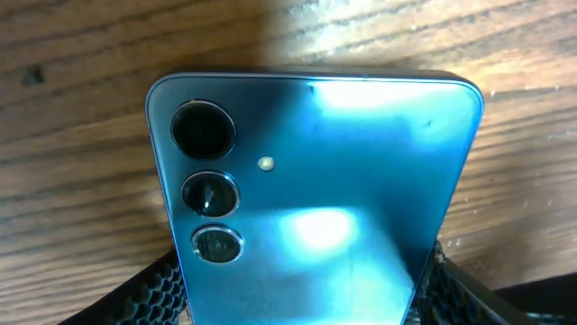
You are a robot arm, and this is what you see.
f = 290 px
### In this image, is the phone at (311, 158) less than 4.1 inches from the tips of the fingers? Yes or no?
Yes

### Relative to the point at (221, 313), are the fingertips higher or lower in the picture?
Higher

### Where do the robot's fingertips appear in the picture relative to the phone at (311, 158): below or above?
Below

